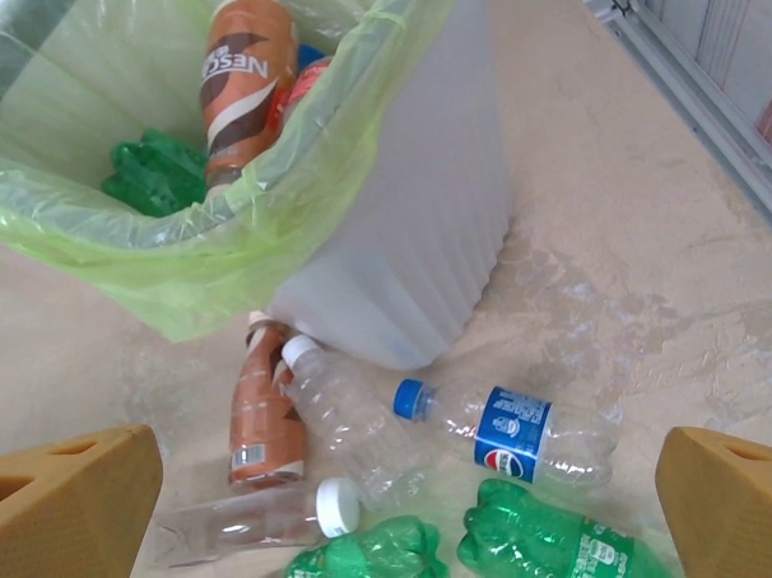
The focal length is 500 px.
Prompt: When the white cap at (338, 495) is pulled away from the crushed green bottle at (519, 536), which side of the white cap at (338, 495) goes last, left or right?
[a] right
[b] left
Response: a

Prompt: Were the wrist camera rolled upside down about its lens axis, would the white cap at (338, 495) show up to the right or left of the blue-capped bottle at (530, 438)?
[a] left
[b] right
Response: b

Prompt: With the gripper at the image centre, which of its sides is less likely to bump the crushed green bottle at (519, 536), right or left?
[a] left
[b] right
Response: a

